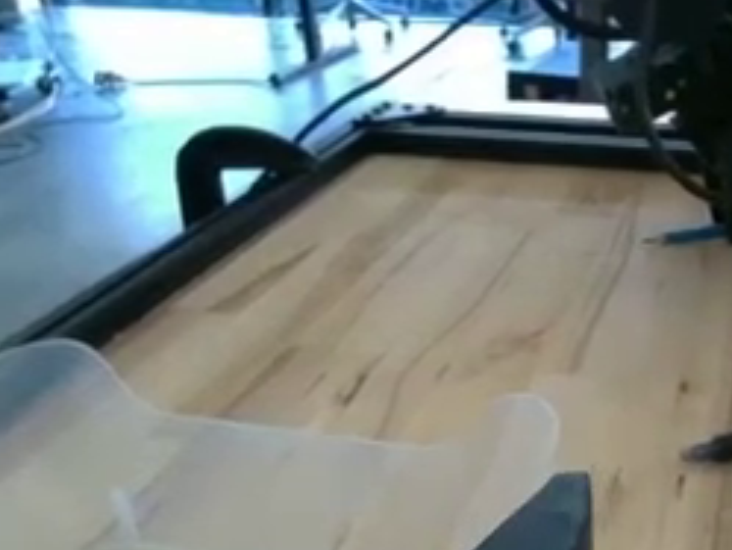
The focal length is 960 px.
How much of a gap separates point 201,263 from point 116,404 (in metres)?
0.171

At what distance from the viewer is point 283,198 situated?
708 mm

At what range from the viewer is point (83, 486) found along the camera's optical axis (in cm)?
41.5

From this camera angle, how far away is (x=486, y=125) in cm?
83.1

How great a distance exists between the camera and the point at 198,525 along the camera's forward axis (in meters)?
0.383

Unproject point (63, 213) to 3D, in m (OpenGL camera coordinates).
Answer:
(-0.943, 0.189, -3.357)

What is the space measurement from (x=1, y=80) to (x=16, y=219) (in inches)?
47.46

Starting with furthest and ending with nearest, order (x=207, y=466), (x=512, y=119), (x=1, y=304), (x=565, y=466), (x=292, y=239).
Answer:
1. (x=1, y=304)
2. (x=512, y=119)
3. (x=292, y=239)
4. (x=207, y=466)
5. (x=565, y=466)

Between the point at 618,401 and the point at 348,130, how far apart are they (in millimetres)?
447

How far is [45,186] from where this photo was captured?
362.5 centimetres

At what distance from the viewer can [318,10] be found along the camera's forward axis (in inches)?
182.88

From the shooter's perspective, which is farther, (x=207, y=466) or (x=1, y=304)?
(x=1, y=304)

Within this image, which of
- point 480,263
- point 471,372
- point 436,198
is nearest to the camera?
point 471,372

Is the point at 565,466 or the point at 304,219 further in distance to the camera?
the point at 304,219

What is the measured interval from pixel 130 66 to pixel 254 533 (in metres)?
4.686

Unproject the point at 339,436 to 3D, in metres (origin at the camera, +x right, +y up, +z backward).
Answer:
(-0.010, -0.072, -0.431)

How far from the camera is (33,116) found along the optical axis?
436.8cm

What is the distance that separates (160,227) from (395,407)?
281.9cm

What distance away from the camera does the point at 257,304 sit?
0.568 m

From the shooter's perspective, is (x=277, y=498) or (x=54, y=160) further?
(x=54, y=160)

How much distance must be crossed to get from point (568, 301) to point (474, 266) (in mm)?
79

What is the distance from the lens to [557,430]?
0.407 metres

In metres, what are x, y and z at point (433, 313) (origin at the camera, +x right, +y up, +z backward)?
(0.039, -0.021, -0.535)
